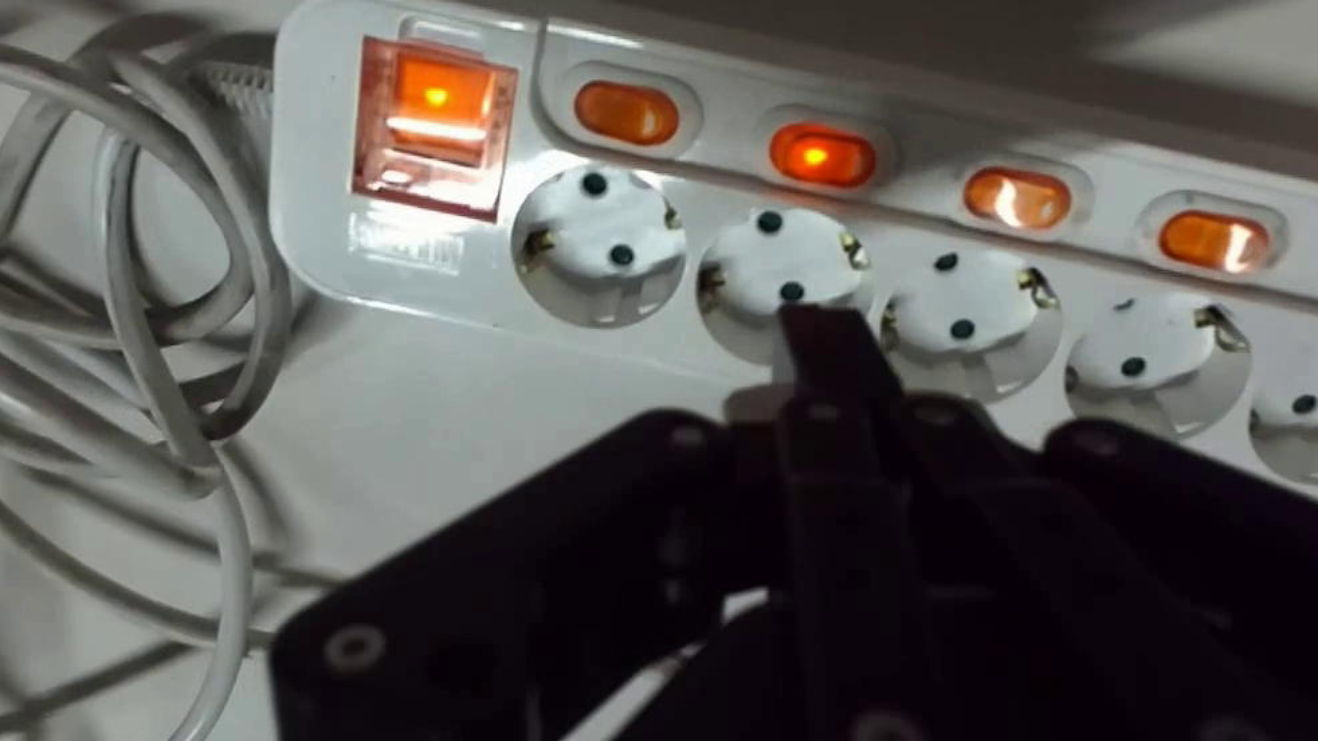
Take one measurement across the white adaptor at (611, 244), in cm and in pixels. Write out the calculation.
Actual span ≈ 3.9 cm
Edges: (513, 244), (685, 244)
Span in the image = 685 - 513 = 172 px
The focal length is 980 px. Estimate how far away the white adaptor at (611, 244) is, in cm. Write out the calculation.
Distance from the camera = focal length × actual span / span in the image = 980 × 3.9 / 172 = 22.2 cm
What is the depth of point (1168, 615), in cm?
8.4
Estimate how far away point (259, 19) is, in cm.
24.2
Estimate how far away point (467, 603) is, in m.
0.091
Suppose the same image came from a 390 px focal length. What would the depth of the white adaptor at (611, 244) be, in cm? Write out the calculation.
Distance from the camera = focal length × actual span / span in the image = 390 × 3.9 / 172 = 8.8 cm
